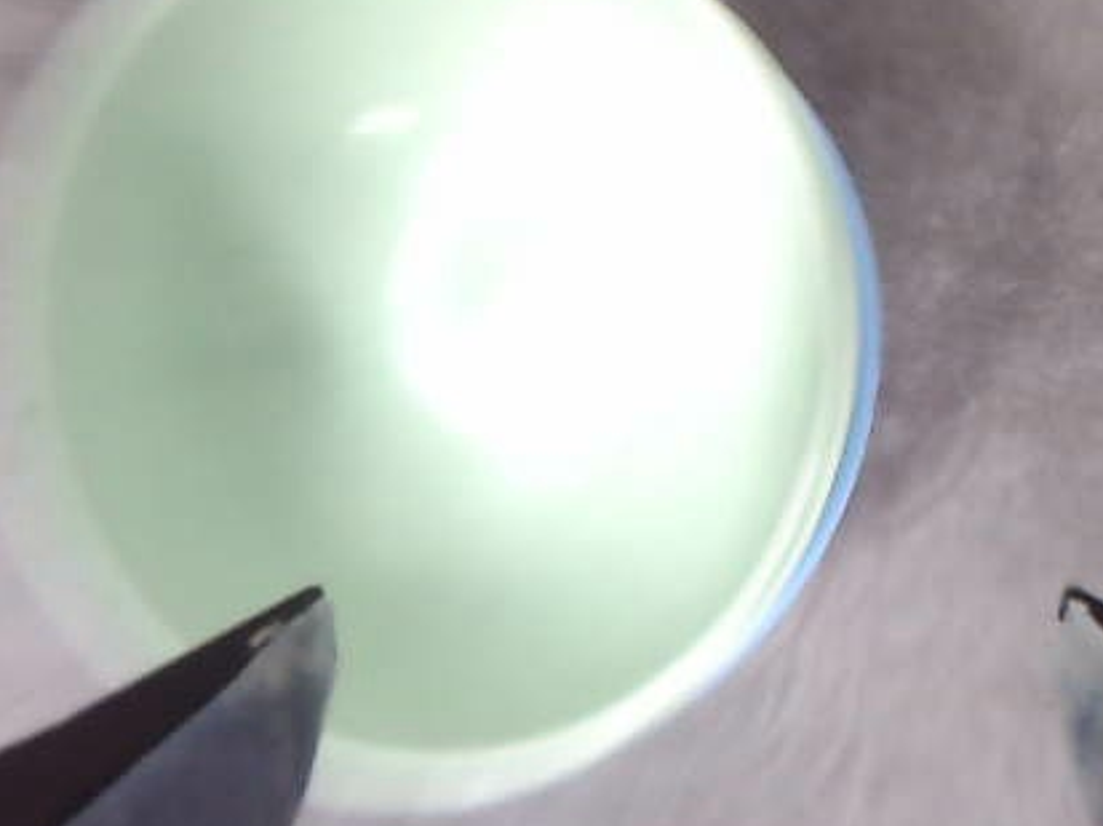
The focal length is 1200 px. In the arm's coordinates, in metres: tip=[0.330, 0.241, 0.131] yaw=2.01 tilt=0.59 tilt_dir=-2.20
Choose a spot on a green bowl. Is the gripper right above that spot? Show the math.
Green bowl: pixel (428, 284)
Where the gripper would land: (865, 590)
Error right in the picture ≈ -0.091 m
Error up in the picture ≈ 0.064 m
Picture right, in the arm's axes = (cos(yaw), sin(yaw)) = (cos(2.01), sin(2.01)) = (-0.425, 0.905)
Picture up, in the arm's axes = (-sin(yaw), cos(yaw)) = (-0.905, -0.425)
Move = error right · picture right + error up · picture up = -0.091 · (-0.425, 0.905) + 0.064 · (-0.905, -0.425) = (-0.019, -0.110) m
New position = tip + move = (0.330, 0.241) + (-0.019, -0.110) = (0.311, 0.131) m
Length of the move = √((-0.019)² + (-0.110)²) = 0.112 m
Lined up (within 0.02 m)? 0.112 ≥ 0.02, so no
